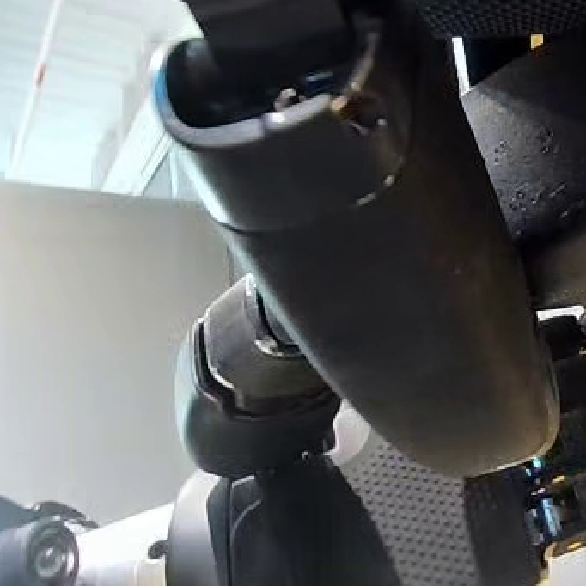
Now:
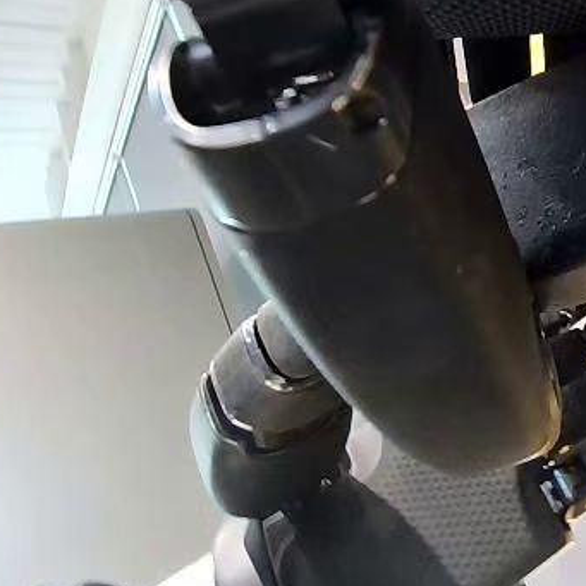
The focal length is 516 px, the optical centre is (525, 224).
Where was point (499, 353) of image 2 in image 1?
on the gripper
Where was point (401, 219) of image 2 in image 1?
on the gripper
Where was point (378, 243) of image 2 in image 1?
on the gripper
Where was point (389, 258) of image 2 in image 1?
on the gripper
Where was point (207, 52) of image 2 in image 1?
on the gripper
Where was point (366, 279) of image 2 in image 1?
on the gripper
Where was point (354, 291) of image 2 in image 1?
on the gripper
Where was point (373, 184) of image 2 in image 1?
on the gripper
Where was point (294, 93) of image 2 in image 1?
on the gripper
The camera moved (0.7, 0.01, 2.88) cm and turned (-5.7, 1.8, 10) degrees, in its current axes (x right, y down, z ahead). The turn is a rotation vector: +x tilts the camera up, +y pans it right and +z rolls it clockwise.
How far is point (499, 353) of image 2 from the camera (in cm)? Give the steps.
Same point in image 1: it moves with the camera, so can't triangulate
Depth by eye ≈ 7.7 cm
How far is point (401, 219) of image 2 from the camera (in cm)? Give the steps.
Same point in image 1: it moves with the camera, so can't triangulate
Depth by eye ≈ 6.0 cm
